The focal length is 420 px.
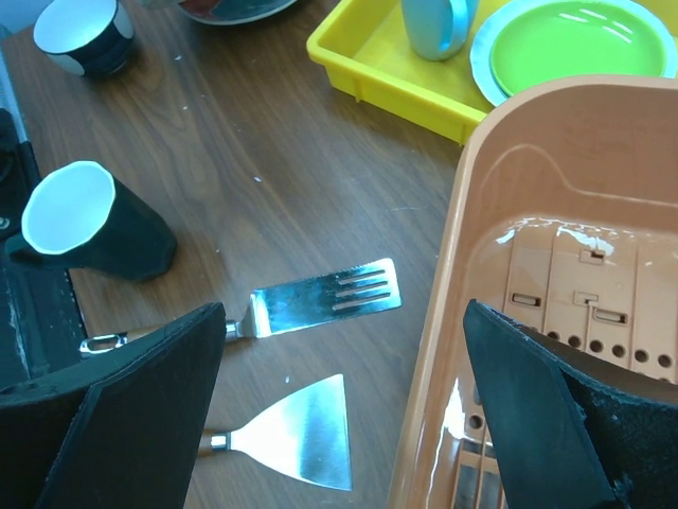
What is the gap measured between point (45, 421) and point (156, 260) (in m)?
0.37

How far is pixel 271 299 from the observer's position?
396 millimetres

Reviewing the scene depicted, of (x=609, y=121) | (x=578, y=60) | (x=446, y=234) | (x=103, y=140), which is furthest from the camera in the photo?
(x=103, y=140)

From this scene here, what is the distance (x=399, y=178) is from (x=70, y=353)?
37.1cm

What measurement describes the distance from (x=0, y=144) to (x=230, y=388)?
0.42m

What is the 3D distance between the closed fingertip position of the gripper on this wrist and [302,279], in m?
0.25

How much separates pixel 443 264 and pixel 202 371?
127mm

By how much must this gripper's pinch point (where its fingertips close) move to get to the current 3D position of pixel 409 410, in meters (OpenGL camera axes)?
(0.030, -0.050, -0.040)

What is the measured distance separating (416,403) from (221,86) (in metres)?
0.46

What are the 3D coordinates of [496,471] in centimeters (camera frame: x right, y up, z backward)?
(10.7, -15.1, -29.7)

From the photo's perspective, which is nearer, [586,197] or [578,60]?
[586,197]

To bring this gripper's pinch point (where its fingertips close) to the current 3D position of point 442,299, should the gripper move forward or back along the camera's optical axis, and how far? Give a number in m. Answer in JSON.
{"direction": "forward", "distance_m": 0.052}

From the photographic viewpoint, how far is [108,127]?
51.3 centimetres

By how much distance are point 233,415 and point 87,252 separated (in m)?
0.18

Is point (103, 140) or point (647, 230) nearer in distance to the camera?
point (647, 230)

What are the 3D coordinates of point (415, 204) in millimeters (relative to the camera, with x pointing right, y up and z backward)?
(67, 55, -407)

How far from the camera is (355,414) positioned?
0.35 m

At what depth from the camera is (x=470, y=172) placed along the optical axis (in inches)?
8.75

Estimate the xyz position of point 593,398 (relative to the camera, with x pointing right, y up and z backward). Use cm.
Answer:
(4.3, -2.4, -7.1)

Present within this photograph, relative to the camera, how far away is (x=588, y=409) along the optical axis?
0.240 ft

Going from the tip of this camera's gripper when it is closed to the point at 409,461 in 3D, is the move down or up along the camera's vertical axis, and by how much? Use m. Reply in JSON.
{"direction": "down", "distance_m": 0.069}

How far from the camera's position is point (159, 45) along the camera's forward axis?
0.55 metres

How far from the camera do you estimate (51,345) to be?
41.4 cm

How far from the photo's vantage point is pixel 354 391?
35.4 centimetres

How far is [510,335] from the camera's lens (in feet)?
0.35

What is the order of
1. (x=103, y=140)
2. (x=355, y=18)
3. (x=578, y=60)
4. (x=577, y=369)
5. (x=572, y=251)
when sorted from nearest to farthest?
(x=577, y=369) → (x=572, y=251) → (x=578, y=60) → (x=355, y=18) → (x=103, y=140)

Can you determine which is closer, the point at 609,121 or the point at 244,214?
the point at 609,121
